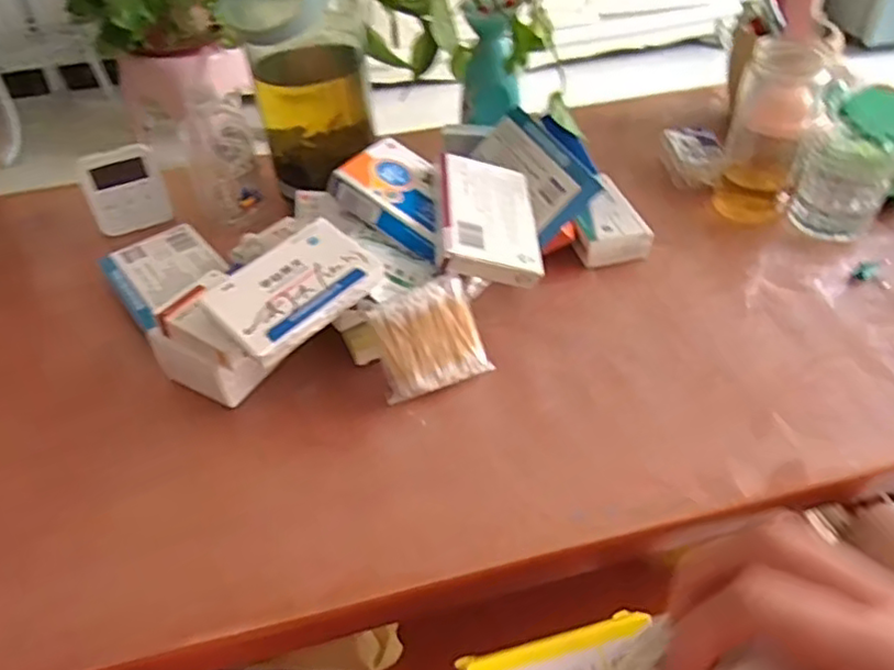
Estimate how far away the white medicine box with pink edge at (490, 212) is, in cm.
54.9
